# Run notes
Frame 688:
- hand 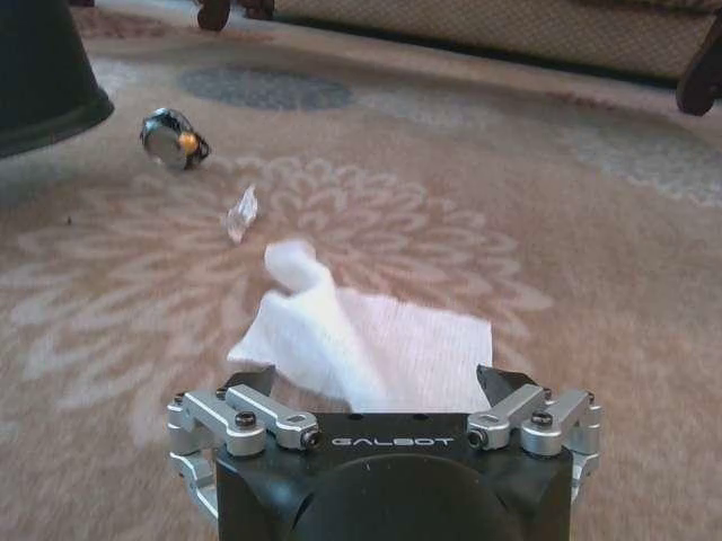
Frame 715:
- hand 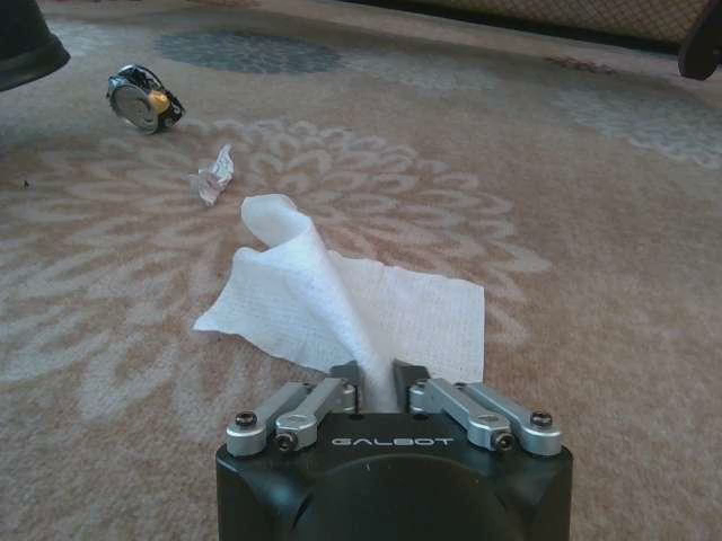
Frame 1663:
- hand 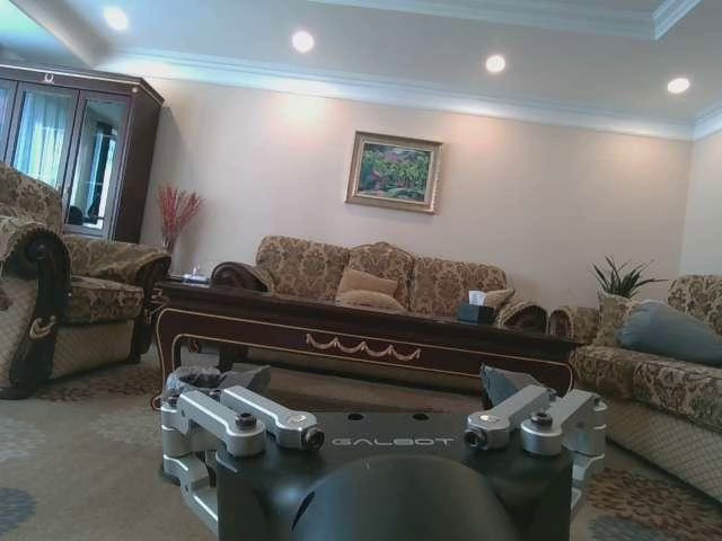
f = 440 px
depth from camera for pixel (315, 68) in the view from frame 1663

Around 398.5 centimetres

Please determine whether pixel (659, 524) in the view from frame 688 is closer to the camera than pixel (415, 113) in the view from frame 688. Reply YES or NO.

YES

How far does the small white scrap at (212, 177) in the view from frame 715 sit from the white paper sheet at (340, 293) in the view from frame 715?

Around 20.2 centimetres

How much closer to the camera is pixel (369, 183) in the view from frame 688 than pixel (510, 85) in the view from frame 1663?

323.9 centimetres

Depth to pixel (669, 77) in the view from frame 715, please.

Around 119.6 centimetres

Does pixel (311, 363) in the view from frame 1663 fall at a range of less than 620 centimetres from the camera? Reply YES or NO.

YES

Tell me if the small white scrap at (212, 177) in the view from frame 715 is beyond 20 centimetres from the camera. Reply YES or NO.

YES

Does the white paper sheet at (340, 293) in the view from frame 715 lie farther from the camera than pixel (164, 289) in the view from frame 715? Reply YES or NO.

NO

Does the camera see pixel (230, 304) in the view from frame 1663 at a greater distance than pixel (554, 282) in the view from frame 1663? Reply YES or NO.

NO

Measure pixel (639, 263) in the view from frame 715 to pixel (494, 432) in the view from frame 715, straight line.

Around 32.3 centimetres

